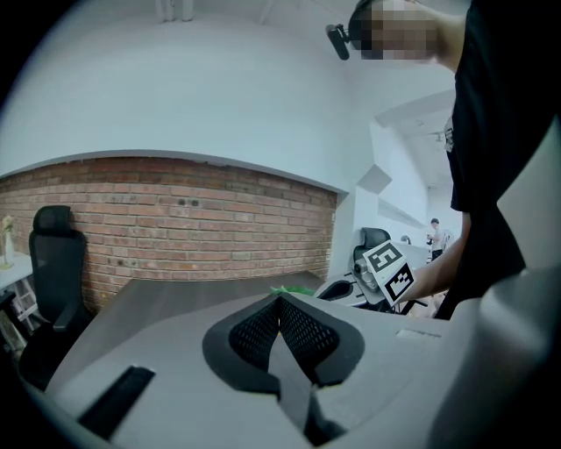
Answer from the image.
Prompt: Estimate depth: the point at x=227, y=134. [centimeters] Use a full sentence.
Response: Looking through the camera, the point at x=227, y=134 is about 55.5 cm away.

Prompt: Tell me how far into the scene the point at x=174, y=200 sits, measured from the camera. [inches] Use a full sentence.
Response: Along the camera's viewing axis, the point at x=174, y=200 is 22.9 in out.

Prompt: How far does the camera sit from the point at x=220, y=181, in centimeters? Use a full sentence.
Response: In this image, the depth of the point at x=220, y=181 is roughly 68.8 cm.

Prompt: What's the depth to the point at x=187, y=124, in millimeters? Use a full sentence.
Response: In this image, the depth of the point at x=187, y=124 is roughly 458 mm.

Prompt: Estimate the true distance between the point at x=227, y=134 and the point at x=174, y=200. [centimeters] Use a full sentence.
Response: As the crow flies, the point at x=227, y=134 to the point at x=174, y=200 is 43.5 cm.

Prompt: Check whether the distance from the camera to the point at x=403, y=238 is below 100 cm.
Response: no

